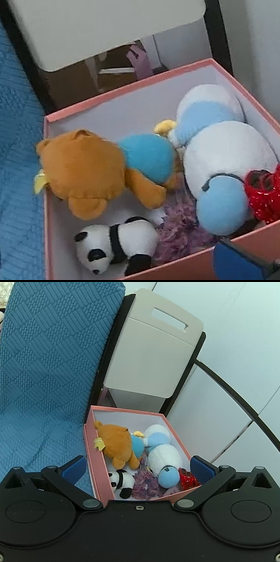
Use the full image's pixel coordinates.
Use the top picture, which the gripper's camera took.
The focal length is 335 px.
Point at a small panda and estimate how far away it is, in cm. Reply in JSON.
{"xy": [117, 242], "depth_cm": 40.8}
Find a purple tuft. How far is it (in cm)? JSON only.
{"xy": [180, 231], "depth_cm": 39.7}
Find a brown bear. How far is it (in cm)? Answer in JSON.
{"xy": [98, 173], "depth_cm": 38.8}
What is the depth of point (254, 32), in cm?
56.6
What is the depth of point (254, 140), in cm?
36.8
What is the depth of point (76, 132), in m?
0.40
